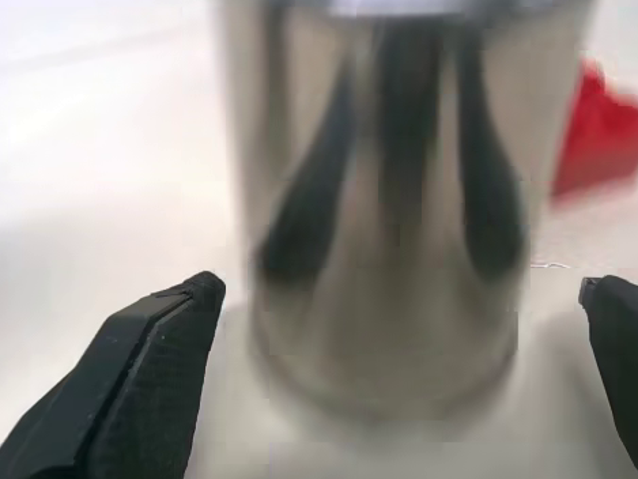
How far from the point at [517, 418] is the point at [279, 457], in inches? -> Approximately 1.8 inches
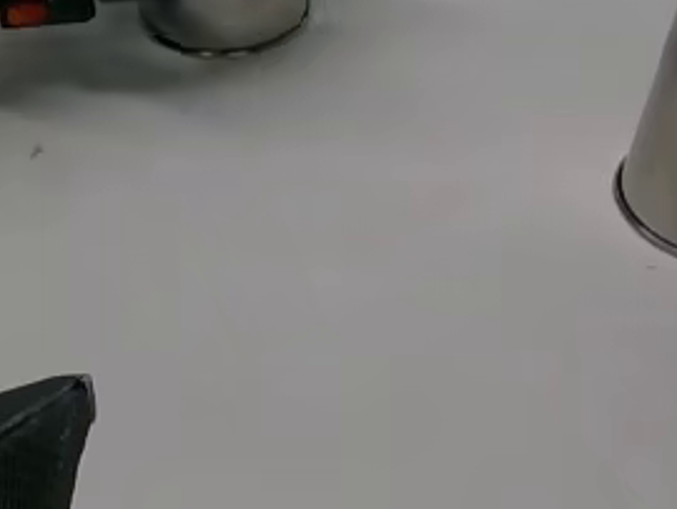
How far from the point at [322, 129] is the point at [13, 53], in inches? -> Approximately 4.3 inches
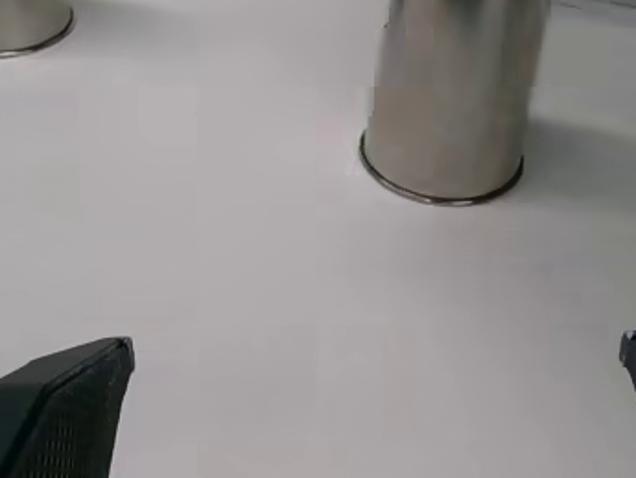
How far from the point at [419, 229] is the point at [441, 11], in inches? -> Approximately 2.6 inches
